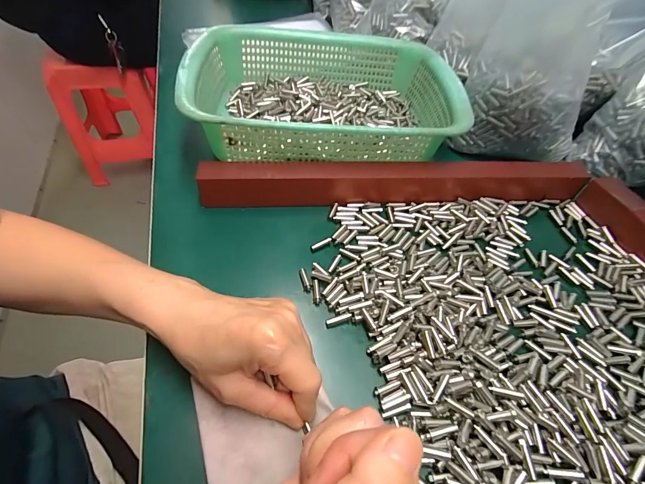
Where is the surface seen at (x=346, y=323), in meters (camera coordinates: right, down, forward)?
(0.019, 0.066, 0.272)

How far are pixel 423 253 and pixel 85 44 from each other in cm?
128.3

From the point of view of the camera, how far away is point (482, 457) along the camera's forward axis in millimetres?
206

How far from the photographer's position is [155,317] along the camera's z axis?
213 mm

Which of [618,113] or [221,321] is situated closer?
[221,321]

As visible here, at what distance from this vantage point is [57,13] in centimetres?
100.9

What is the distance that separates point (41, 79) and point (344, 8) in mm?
1148

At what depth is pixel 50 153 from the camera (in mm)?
1304

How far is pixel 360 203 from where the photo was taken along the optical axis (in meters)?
0.350

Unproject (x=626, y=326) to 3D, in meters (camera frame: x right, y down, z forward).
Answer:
(0.252, 0.070, 0.281)

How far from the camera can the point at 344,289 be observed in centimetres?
28.6

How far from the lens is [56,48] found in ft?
3.495

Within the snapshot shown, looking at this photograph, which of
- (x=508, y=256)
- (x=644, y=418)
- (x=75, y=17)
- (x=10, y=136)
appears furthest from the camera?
(x=10, y=136)

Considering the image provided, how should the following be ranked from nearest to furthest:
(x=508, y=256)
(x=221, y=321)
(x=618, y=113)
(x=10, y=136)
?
(x=221, y=321) → (x=508, y=256) → (x=618, y=113) → (x=10, y=136)

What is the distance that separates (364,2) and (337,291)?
0.529m

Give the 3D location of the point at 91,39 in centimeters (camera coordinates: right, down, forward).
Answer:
(-71.3, -62.5, 104.8)

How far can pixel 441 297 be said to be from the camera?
0.278m

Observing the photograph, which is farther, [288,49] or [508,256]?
[288,49]

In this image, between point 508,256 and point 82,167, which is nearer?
point 508,256

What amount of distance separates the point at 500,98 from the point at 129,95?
1.250m

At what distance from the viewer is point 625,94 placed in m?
0.369

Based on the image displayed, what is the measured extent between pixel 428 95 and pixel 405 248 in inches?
8.81

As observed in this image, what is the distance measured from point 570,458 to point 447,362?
0.286 feet
